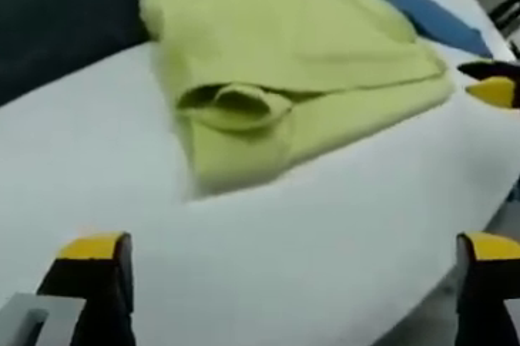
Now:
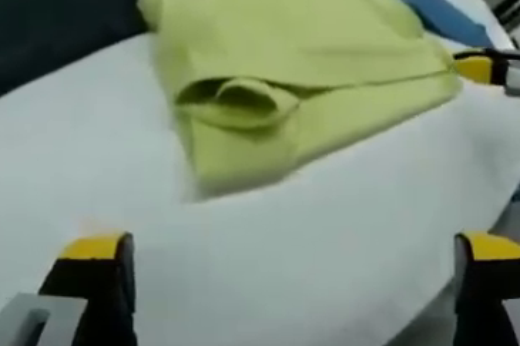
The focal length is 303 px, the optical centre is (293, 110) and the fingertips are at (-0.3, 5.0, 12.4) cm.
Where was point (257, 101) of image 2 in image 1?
[251, 105]
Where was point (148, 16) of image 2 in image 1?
[151, 26]
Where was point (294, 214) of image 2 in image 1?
[288, 212]
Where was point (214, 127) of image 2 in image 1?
[212, 129]
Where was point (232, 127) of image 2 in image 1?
[229, 129]
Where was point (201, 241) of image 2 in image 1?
[200, 237]
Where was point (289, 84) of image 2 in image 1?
[284, 89]
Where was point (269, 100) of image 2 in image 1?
[263, 104]
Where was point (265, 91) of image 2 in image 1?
[259, 96]
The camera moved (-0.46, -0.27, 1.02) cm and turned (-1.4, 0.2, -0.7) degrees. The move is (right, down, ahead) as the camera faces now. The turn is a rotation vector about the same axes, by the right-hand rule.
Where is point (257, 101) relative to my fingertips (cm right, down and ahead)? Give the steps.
Match in image 1: (251, 105)
Lens distortion: small
With the camera's turn undone = (251, 105) rotated by (1.4, -0.2, 0.7) degrees = (250, 97)
Parallax in x = 250 - 257 = -7 px, too small to triangulate
Depth: about 15.9 cm
Right of the camera = (x - centre x) * depth / focal length = (257 - 293) * 15.9 / 303 = -1.9 cm
Down from the camera = (y - centre y) * depth / focal length = (101 - 110) * 15.9 / 303 = -0.5 cm
From the fingertips = (right, down, depth) - fingertips = (-1.9, -0.5, 15.9) - (-0.3, 5.0, 12.4) = (-1.6, -5.5, 3.5) cm
If I closed now, would that point be between the fingertips? no
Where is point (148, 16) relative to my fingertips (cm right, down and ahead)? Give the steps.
Match in image 1: (151, 26)
Lens distortion: too large to triangulate
Depth: about 17.2 cm
Right of the camera: about -9.3 cm
Down from the camera: about -6.0 cm
From the fingertips = (right, down, depth) - fingertips = (-9.3, -6.0, 17.2) - (-0.3, 5.0, 12.4) = (-9.0, -11.0, 4.8) cm
If I closed now, would that point be between the fingertips? no
